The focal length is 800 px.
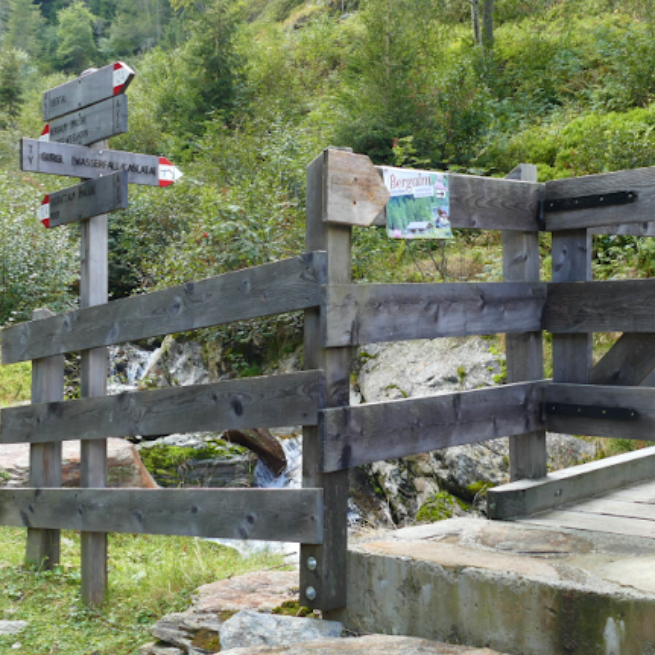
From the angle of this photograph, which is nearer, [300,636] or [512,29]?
[300,636]

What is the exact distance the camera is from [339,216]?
9.76 feet

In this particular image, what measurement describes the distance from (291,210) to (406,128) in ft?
8.06

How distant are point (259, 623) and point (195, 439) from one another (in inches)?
217

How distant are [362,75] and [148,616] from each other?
10.2 m

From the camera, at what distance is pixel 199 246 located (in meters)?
11.1

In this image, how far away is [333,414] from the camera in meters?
2.95

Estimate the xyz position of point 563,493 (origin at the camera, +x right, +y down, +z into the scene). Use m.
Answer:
(1.10, 0.77, 3.70)

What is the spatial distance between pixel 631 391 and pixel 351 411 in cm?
131

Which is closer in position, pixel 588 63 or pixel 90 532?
pixel 90 532

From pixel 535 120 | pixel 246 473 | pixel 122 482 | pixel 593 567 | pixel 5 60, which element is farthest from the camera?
pixel 5 60

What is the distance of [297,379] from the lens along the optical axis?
119 inches

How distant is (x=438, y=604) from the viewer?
2834 mm

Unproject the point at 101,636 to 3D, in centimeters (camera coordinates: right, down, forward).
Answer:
(-108, 147, 386)

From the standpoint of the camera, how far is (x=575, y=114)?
13.1 m

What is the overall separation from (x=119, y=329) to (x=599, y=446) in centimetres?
386

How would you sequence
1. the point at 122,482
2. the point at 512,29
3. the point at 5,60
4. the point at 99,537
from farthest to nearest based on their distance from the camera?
1. the point at 5,60
2. the point at 512,29
3. the point at 122,482
4. the point at 99,537

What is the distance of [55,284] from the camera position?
12.7m

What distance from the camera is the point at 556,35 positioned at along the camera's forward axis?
673 inches

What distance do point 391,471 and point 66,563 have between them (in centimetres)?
267

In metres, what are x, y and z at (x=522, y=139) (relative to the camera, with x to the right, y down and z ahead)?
(2.88, -2.79, 11.84)

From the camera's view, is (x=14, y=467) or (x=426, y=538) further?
(x=14, y=467)

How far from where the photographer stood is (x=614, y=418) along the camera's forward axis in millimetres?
3502
